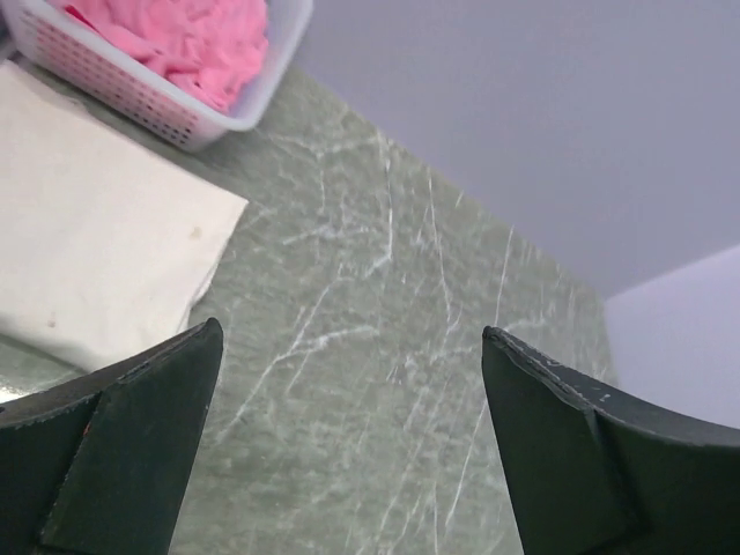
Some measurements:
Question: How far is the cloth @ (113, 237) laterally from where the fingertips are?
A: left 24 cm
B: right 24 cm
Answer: A: left 24 cm

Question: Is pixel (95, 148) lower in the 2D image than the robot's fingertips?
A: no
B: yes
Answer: A: no

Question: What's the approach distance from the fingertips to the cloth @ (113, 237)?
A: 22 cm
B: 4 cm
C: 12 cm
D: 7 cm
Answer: A: 22 cm

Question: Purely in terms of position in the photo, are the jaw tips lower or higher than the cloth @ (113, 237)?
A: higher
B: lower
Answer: B: lower

